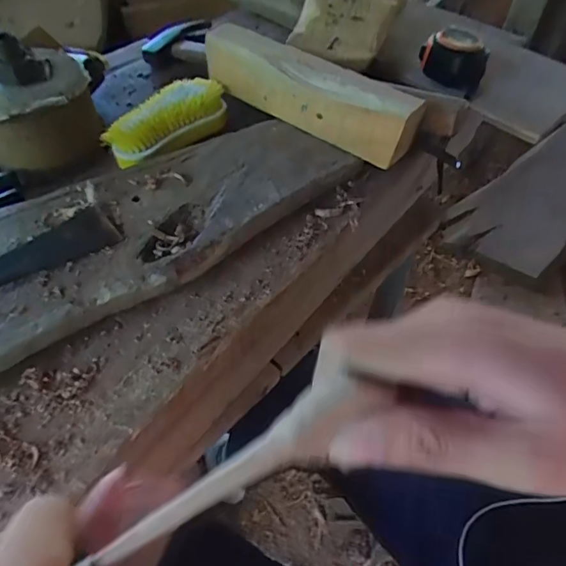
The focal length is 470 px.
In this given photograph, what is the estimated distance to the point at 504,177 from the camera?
1454 millimetres

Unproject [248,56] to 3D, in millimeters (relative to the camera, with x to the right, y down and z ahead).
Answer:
(-31, -203, 423)

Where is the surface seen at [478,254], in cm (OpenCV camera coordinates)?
(56.7, -8.2, 137.0)

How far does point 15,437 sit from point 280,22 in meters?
0.551

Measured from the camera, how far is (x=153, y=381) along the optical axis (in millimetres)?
317

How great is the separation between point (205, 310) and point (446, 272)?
1.135 meters

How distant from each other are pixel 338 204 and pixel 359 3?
10.27 inches

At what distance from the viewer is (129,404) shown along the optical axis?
30.7 centimetres

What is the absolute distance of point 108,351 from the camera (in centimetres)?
32.9

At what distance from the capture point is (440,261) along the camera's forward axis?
137.8 centimetres

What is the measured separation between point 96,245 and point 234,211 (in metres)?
0.105

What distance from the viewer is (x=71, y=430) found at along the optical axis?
0.295 meters

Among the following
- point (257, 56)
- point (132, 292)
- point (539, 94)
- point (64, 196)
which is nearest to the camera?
point (132, 292)

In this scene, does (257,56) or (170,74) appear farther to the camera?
(170,74)

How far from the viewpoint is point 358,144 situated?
0.408m

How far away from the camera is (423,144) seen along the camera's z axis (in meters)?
0.447

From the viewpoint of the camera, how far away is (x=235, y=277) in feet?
1.220

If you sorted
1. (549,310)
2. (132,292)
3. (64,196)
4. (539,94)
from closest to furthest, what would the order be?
1. (132,292)
2. (64,196)
3. (539,94)
4. (549,310)

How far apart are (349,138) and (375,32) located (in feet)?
0.601

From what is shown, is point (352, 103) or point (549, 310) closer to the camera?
point (352, 103)

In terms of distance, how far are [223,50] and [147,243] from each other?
0.209m

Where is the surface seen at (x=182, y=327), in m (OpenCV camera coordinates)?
(-0.073, 0.032, 0.344)

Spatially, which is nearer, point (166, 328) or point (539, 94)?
point (166, 328)
